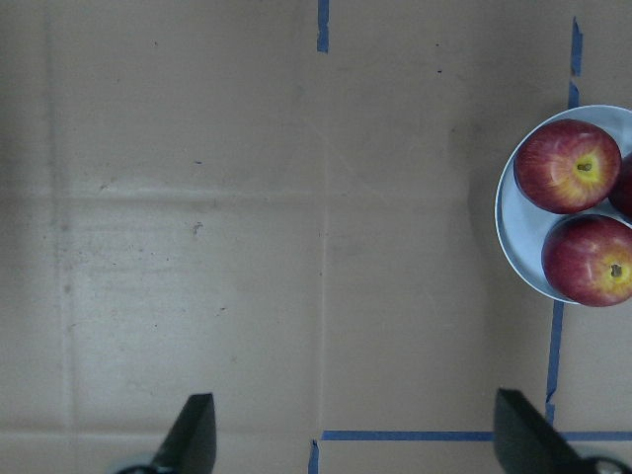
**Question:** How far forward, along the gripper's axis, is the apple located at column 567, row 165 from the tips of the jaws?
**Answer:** 0.213 m

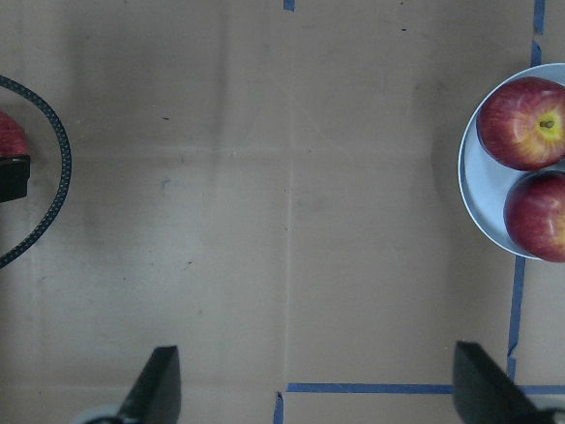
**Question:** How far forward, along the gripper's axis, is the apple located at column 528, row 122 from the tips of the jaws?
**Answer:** 0.210 m

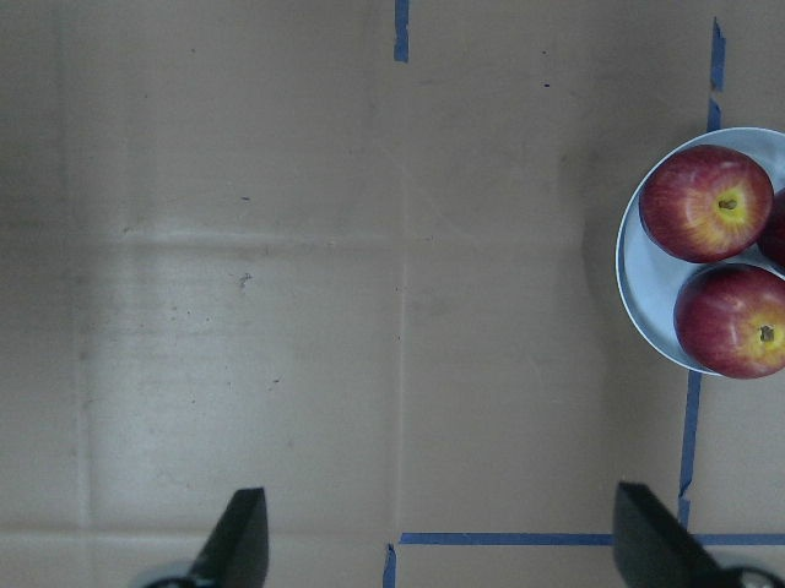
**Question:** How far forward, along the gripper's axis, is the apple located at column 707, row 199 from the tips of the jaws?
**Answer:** 0.211 m

